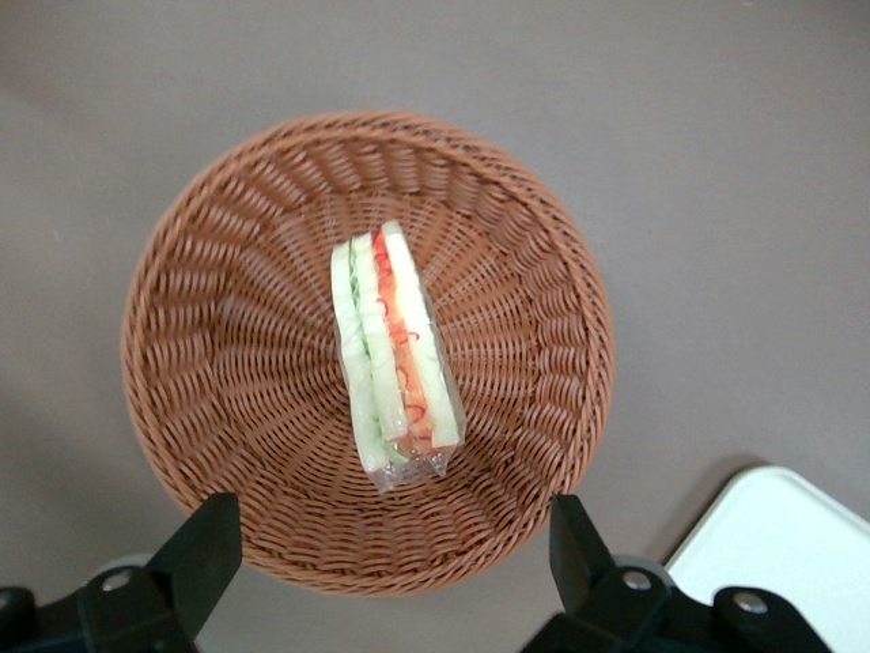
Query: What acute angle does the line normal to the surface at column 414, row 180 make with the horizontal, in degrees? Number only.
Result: 31
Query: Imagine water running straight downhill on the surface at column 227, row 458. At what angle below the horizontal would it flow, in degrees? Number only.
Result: 60
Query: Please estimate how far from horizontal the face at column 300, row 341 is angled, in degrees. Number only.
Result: 5
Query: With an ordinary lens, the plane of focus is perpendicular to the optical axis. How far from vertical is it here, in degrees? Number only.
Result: 84
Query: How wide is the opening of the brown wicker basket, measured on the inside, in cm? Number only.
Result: 27
